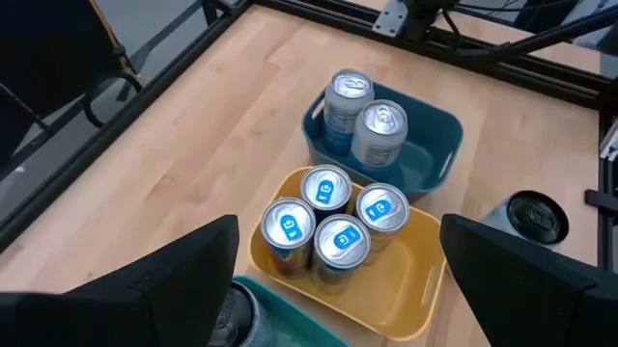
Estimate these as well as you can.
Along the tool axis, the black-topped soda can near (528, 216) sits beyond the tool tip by 15.9 cm.
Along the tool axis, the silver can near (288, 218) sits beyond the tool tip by 16.7 cm.
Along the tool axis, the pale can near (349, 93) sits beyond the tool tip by 31.5 cm.
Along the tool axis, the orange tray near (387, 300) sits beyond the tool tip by 21.4 cm.
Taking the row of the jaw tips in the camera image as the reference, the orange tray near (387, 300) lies below it.
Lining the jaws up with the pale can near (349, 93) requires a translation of 3.7 cm to the right and 1.9 cm up.
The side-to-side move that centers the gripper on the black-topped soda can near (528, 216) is 18.8 cm to the right.
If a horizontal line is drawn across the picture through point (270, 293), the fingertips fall above it.
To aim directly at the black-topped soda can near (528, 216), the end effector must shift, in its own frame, down.
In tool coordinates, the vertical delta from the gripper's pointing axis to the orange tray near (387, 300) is 22.1 cm down.
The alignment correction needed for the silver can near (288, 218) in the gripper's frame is 3.3 cm to the left and 8.3 cm down.
